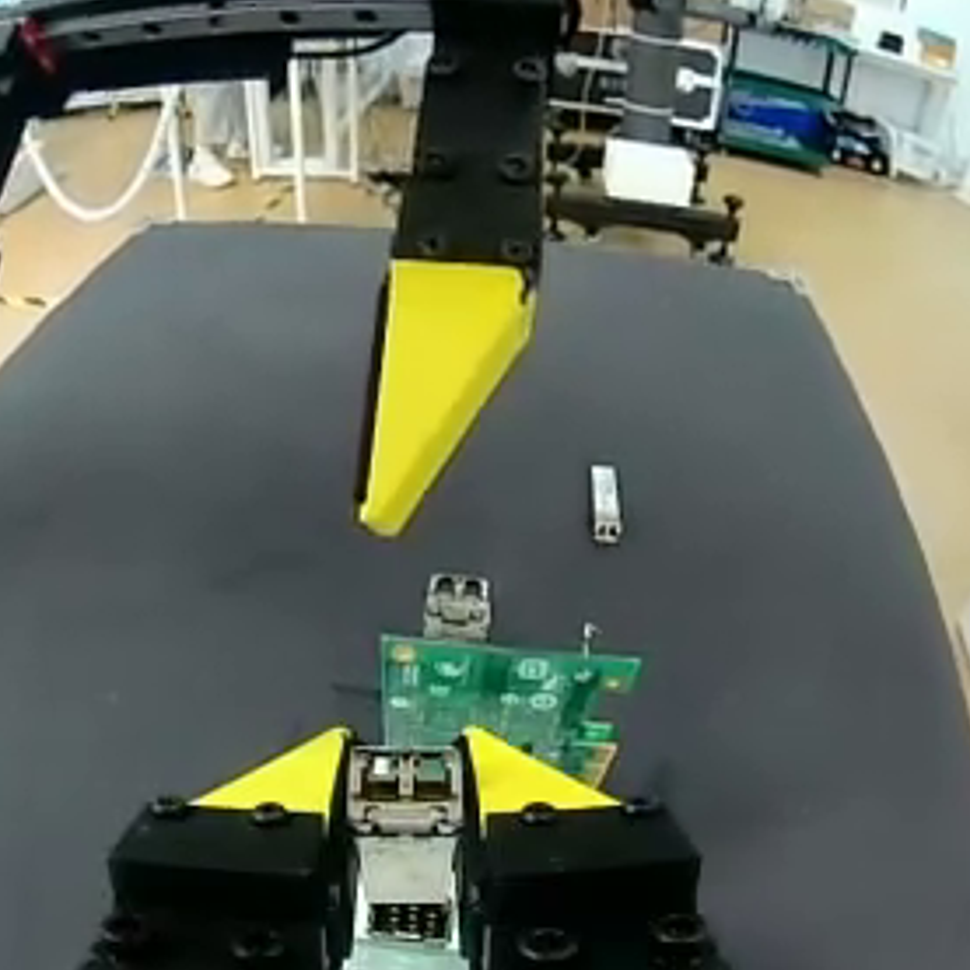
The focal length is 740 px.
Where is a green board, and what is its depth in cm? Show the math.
Location: (537, 702)
Edges: (384, 695), (600, 719)
Size in pixels = sqrt((600 - 384)^2 + (719 - 695)^2) = 217 px
Physical size ≈ 6.0 cm
Distance from the camera = focal length * physical size / size in pixels = 740 * 6.0 / 217 = 20.5 cm
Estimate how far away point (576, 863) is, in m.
0.072
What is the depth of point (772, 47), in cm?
331.2
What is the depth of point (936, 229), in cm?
286.0
